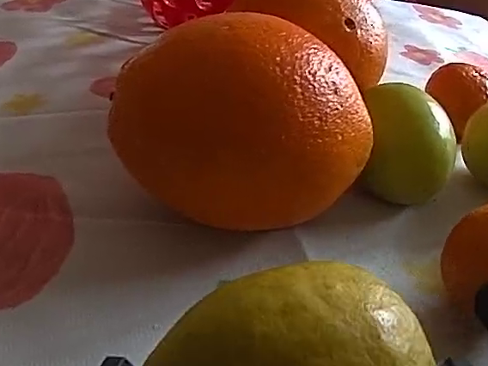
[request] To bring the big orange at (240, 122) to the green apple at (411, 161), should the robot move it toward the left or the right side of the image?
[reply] right
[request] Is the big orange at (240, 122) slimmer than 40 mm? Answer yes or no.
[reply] no
